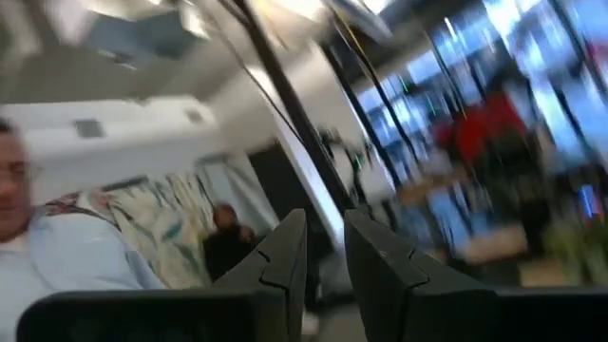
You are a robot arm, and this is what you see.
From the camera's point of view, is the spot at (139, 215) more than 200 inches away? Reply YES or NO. NO
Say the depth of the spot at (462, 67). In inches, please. The spot at (462, 67) sits about 127.4 inches away.
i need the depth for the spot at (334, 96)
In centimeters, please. 336.2 centimeters.
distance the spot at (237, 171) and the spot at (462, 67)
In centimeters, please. I'd say 270.5 centimeters.
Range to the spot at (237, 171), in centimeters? Roughly 363.2 centimeters from the viewpoint.
